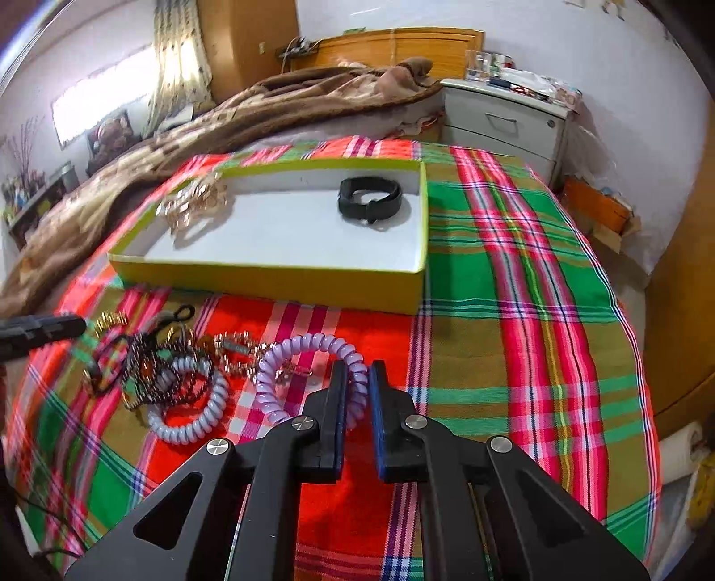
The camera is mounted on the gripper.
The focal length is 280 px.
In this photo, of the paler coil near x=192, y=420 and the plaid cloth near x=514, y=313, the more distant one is the plaid cloth.
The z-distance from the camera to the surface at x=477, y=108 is 0.617 metres.
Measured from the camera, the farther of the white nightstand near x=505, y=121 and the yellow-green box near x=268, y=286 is the white nightstand.
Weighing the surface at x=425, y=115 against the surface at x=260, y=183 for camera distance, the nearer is the surface at x=260, y=183.
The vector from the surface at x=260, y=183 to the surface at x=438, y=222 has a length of 0.186 metres.
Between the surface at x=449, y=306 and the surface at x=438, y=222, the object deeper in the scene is the surface at x=438, y=222.
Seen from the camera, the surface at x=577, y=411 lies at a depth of 0.104 metres.
